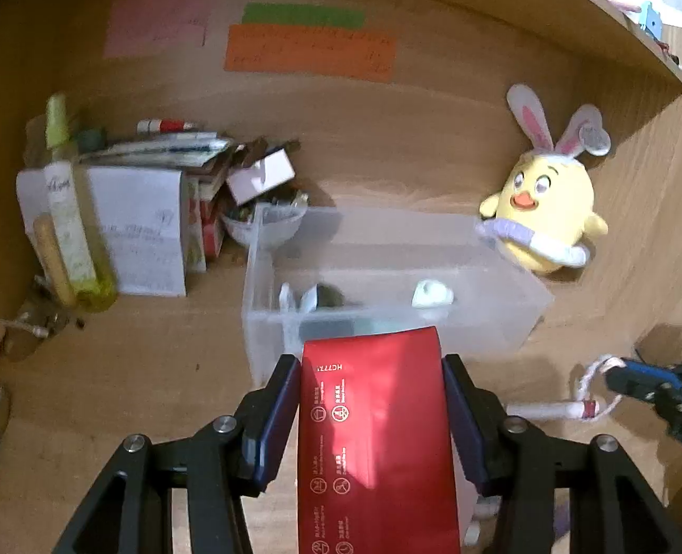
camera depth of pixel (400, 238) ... 0.364m
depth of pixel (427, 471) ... 0.089m
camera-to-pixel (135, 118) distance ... 0.320m
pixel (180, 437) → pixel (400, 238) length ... 0.298m
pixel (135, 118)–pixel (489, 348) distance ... 0.491m
